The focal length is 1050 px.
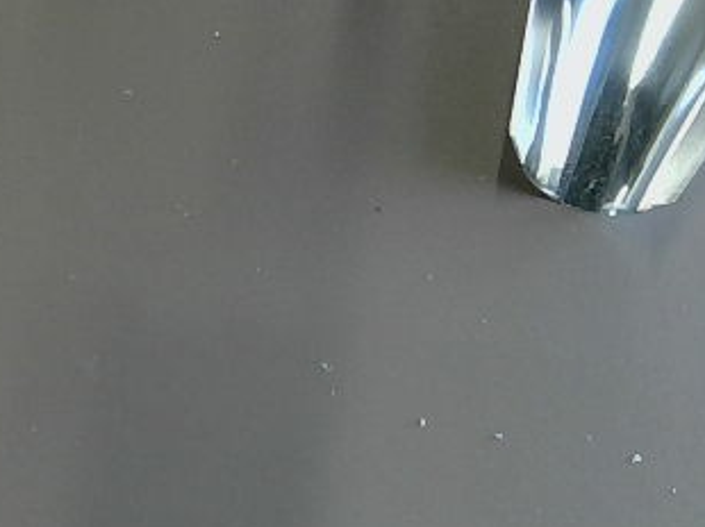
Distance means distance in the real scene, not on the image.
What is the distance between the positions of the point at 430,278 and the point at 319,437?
0.08m

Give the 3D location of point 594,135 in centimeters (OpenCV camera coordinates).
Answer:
(9.2, -4.9, 40.1)

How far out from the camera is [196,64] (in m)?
0.43

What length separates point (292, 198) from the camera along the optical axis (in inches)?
16.52

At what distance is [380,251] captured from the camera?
41.7 centimetres

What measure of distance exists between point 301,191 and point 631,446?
0.16 metres

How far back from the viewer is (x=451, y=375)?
1.351ft

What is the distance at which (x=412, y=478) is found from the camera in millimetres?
408

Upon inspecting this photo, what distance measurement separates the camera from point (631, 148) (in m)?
0.40

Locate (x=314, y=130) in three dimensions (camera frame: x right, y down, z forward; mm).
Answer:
(-15, -54, 422)

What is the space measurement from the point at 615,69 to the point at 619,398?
4.99 inches

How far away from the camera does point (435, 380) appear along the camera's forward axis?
412 millimetres

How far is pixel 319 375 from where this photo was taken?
41.3 cm

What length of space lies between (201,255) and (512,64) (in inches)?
5.81

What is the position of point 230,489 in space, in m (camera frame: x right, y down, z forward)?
(-0.047, 0.087, 0.409)

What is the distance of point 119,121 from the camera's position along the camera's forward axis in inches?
16.68

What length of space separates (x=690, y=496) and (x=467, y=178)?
148 millimetres
